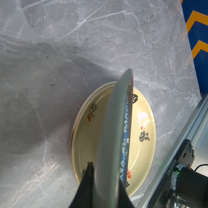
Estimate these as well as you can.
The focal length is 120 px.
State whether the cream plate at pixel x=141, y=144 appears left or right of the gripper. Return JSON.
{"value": "right"}
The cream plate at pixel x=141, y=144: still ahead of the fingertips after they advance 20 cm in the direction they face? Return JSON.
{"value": false}
